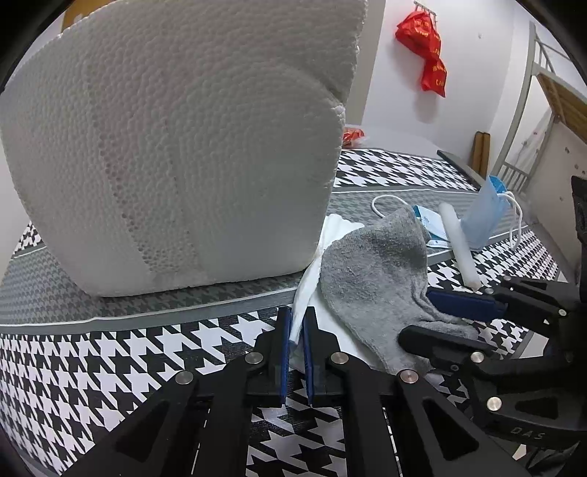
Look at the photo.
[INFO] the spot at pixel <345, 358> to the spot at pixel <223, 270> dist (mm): 86
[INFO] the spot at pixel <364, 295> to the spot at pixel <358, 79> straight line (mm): 1506
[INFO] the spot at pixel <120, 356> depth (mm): 97
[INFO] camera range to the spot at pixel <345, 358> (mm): 77
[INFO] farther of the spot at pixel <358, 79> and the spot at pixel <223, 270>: spot at pixel <358, 79>
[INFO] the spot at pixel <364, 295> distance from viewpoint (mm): 133
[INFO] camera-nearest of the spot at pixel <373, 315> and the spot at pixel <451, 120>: spot at pixel <373, 315>
